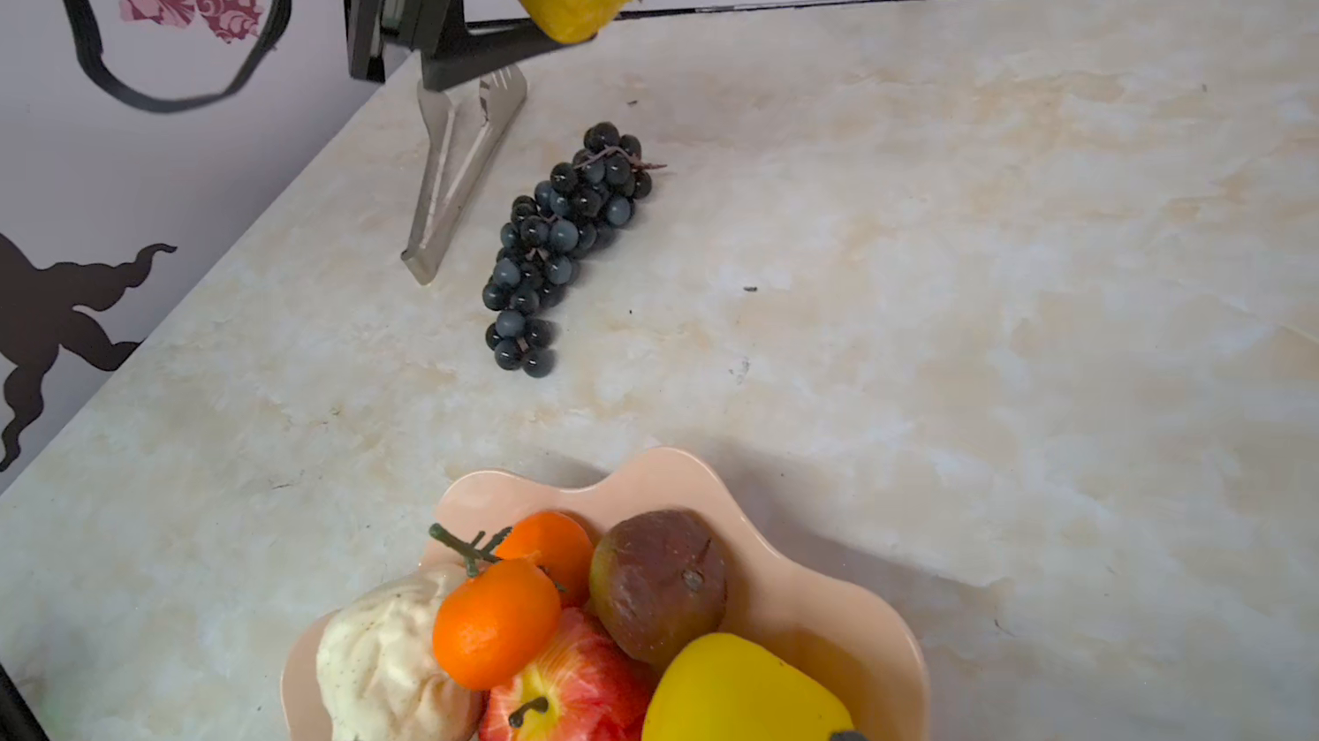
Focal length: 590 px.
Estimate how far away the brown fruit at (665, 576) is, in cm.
21.4
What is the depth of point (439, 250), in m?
0.476
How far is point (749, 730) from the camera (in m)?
0.152
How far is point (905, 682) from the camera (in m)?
0.178
